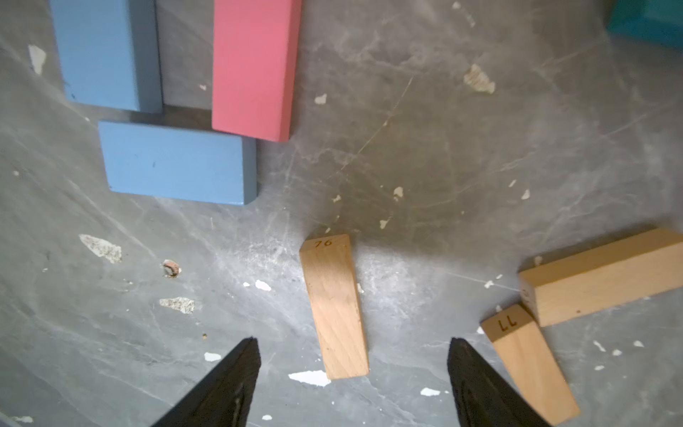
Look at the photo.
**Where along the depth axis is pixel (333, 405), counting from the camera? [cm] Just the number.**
16.1

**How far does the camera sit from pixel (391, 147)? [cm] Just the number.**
11.7

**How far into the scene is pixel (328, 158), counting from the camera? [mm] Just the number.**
118

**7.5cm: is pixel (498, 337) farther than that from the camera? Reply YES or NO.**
YES

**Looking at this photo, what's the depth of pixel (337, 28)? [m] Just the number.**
0.104

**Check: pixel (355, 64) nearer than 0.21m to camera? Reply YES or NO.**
YES

